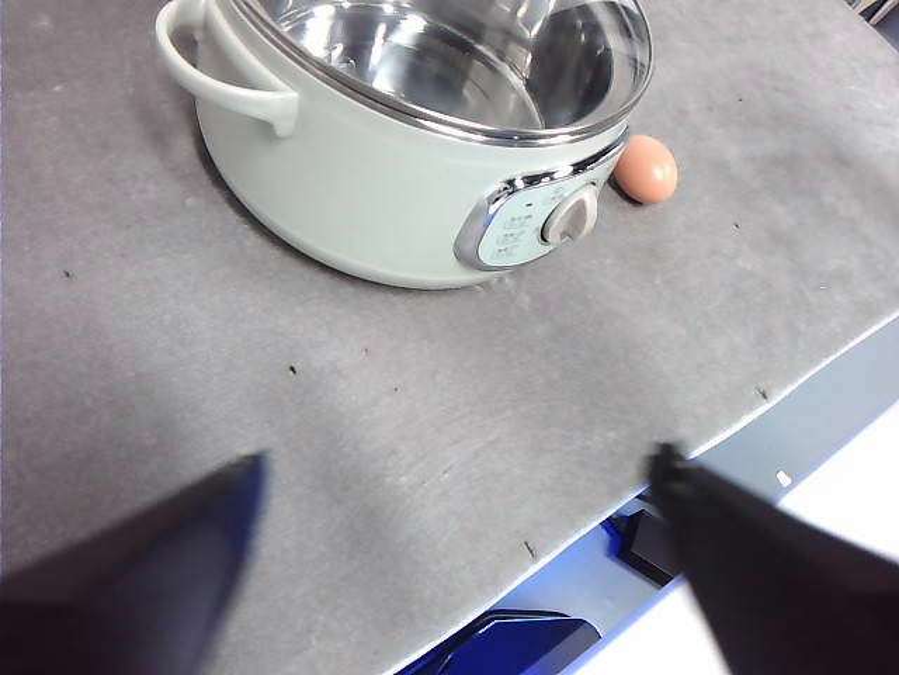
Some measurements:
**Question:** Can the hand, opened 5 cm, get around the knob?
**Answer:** yes

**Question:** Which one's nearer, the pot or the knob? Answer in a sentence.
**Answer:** Comparing how far the pot and the knob are from the camera, the nearer is the pot.

